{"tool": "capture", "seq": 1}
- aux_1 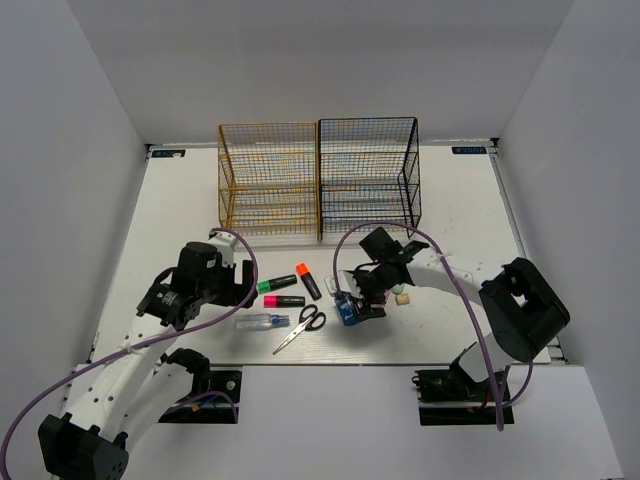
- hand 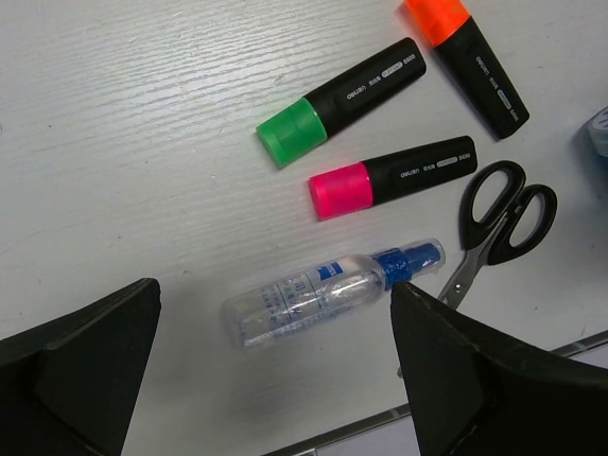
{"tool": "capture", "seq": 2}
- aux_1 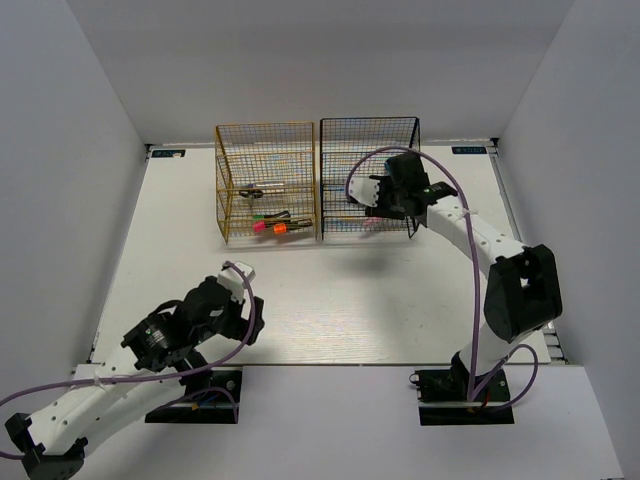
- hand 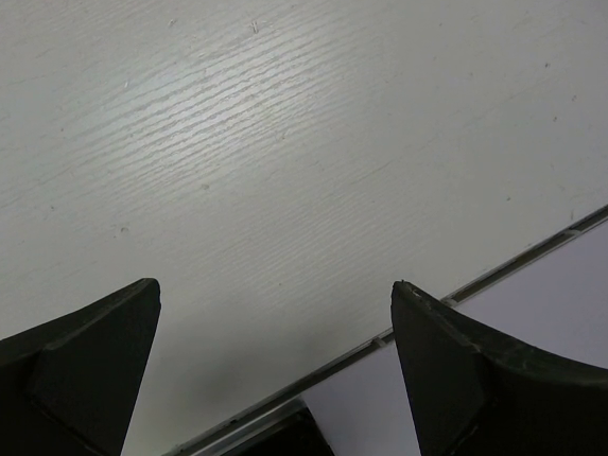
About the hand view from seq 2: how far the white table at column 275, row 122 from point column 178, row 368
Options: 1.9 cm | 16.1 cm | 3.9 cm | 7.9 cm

16.1 cm

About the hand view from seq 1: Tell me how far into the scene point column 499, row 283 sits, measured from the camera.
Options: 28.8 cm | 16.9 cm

28.8 cm

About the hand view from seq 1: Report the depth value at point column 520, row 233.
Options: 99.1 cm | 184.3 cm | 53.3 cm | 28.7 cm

28.7 cm

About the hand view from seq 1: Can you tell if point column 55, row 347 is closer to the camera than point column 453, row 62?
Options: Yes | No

Yes

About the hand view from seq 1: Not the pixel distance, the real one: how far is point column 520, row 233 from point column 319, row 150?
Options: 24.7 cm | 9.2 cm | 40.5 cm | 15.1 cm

15.1 cm

